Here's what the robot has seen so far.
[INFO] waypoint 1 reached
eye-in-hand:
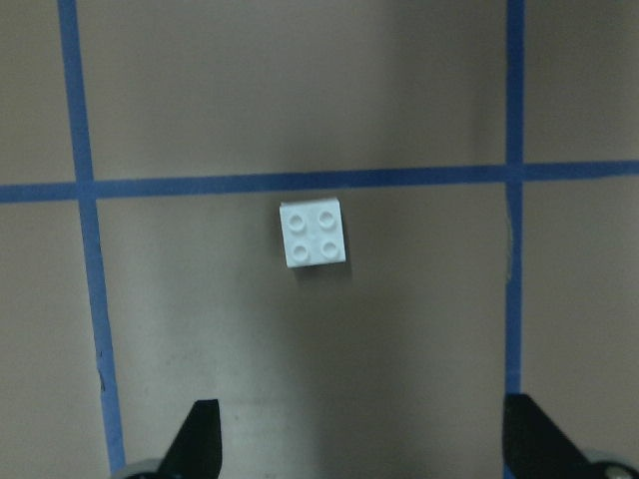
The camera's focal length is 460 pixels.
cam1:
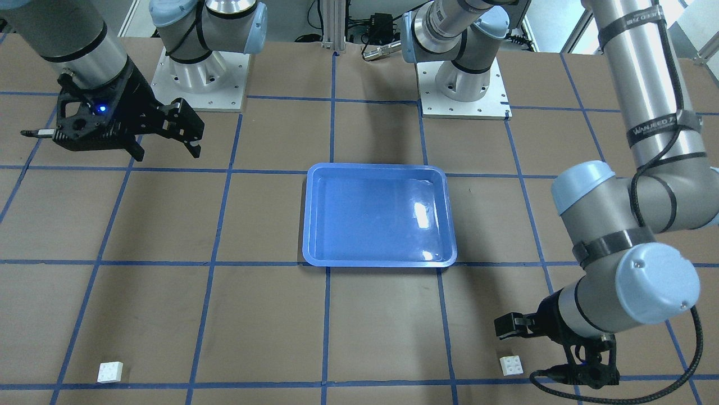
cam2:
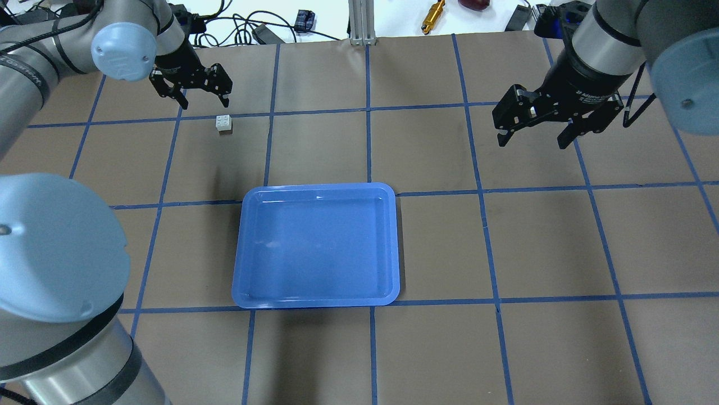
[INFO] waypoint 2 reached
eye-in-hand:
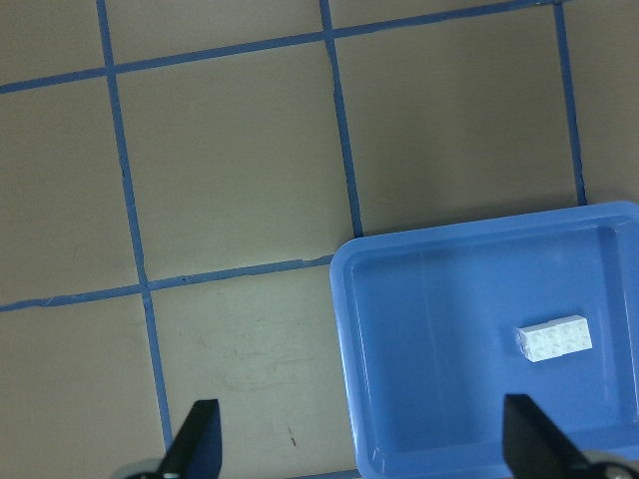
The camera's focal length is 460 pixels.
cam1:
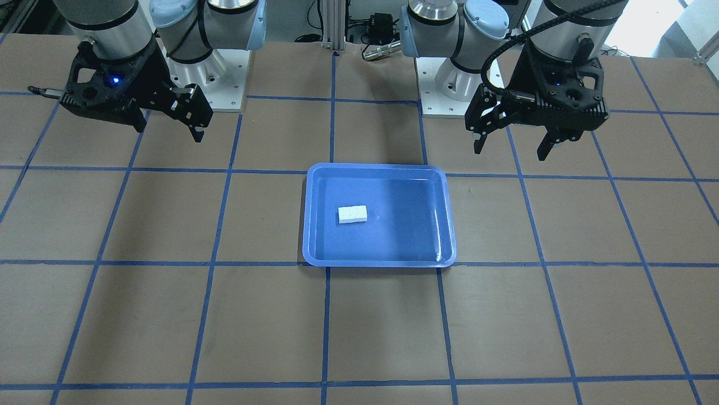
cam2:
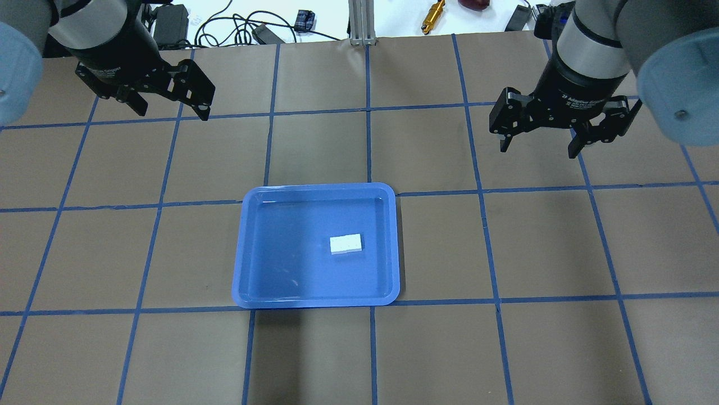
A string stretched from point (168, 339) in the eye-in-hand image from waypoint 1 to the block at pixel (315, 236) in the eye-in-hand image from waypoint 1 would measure 4.3 in.
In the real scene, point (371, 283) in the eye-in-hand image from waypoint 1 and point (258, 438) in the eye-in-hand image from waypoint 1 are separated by 4.6 in, point to point.
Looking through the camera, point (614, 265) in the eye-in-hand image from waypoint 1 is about 10.7 in away.
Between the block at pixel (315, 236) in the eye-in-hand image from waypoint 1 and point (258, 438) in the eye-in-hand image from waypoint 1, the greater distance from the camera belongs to point (258, 438) in the eye-in-hand image from waypoint 1.
